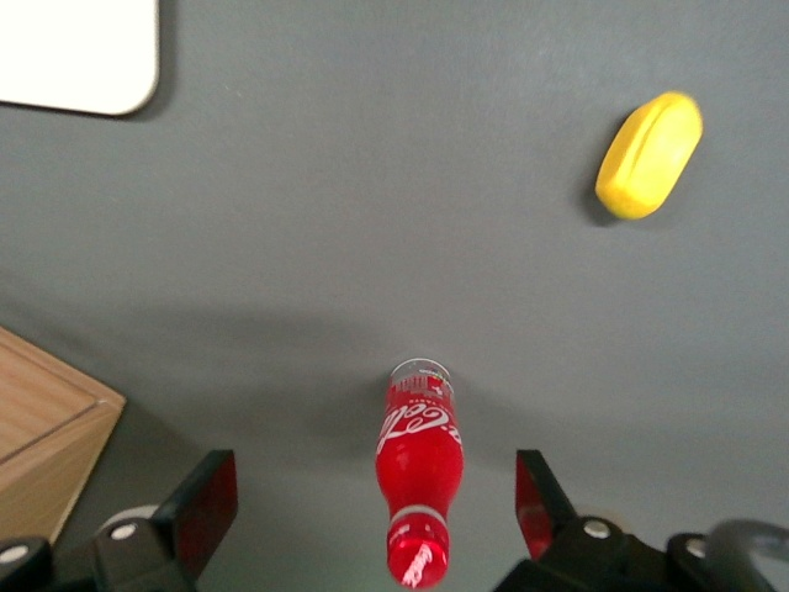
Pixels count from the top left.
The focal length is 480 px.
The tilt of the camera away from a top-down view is 14 degrees.
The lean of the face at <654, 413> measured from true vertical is 90 degrees.
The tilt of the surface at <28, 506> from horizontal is 90 degrees.
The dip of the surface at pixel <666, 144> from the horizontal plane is 10 degrees.
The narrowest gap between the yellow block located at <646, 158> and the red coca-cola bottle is 6.4 inches.
